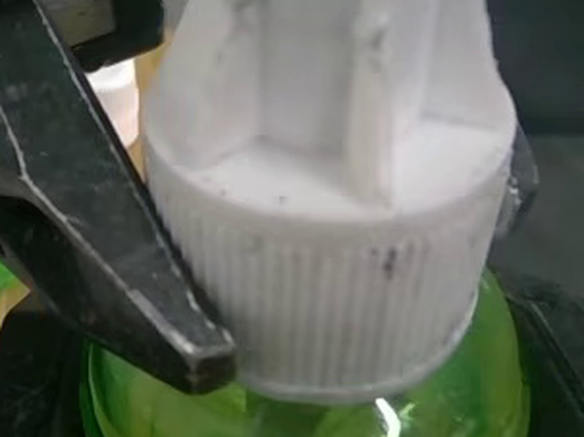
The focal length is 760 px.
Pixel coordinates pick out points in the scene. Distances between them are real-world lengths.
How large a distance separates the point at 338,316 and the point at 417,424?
0.016 metres

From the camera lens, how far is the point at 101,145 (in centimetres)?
6.3

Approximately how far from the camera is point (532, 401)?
72 millimetres

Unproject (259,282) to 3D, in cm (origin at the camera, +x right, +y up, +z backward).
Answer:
(-0.2, -0.5, -5.4)

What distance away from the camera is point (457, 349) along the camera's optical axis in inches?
2.71

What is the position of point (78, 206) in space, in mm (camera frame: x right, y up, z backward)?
(-18, 1, -61)

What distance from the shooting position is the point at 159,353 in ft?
0.192

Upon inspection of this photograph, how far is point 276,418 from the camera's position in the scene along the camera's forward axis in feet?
0.206

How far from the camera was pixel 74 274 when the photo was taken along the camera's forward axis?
63mm

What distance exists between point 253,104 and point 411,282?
17mm

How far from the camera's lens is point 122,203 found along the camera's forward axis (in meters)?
0.062

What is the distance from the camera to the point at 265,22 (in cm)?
5.2

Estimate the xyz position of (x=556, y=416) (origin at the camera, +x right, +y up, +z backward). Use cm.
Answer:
(2.3, -1.7, -6.8)

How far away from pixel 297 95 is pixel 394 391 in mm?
24

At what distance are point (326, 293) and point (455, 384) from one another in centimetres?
2.0

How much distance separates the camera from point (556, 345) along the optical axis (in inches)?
2.79
